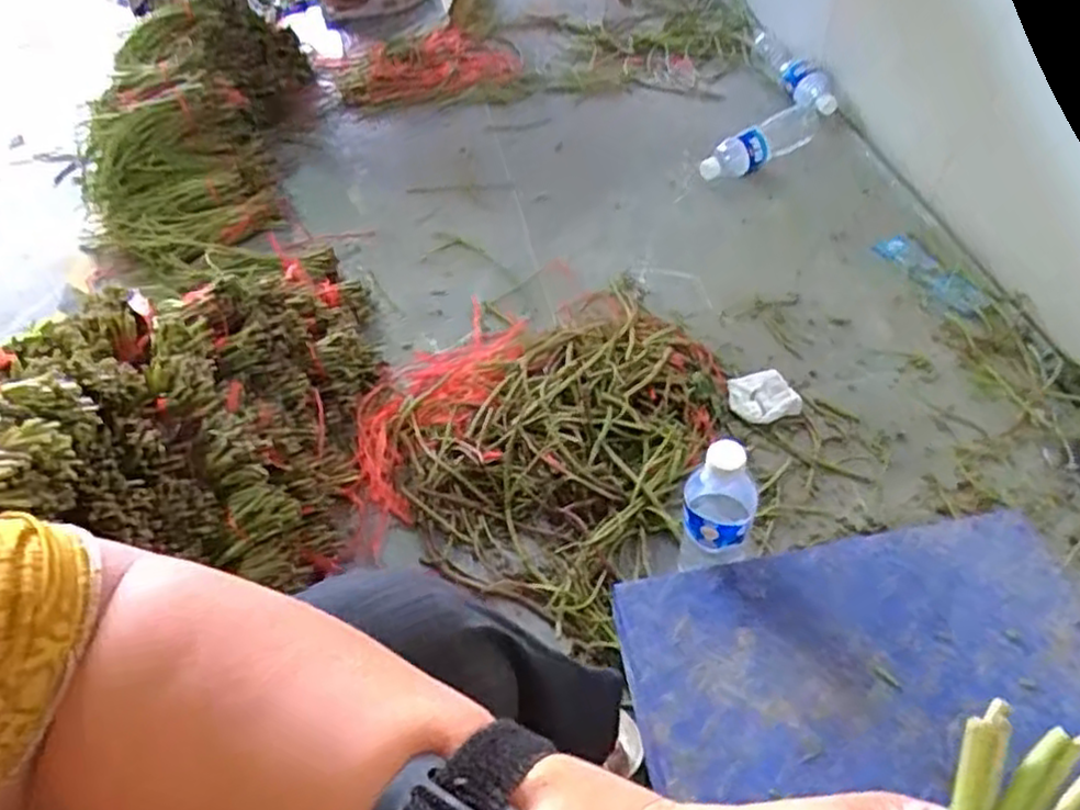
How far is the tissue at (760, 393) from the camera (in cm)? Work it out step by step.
Edge pixels: (728, 400), (803, 400)
True span ≈ 9.4 cm
Span in pixels = 803 − 728 = 75 px
Focal length ≈ 770 px
Depth = focal length × true span / span in pixels = 770 × 9.4 / 75 = 96.5 cm
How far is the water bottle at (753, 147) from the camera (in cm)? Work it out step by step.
Edge pixels: (701, 174), (818, 115)
True span ≈ 22.6 cm
Span in pixels = √((818 − 701)² + (174 − 115)²) = 131 px
Depth = focal length × true span / span in pixels = 770 × 22.6 / 131 = 132.8 cm
